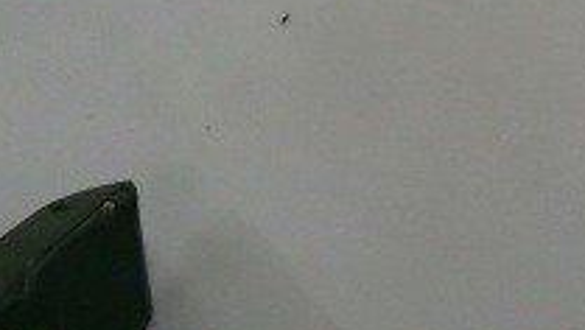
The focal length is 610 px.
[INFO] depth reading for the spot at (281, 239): 103 millimetres
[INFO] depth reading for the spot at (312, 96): 114 millimetres
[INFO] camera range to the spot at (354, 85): 114 millimetres
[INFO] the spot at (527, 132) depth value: 104 millimetres
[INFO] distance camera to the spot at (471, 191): 101 millimetres
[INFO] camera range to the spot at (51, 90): 123 millimetres
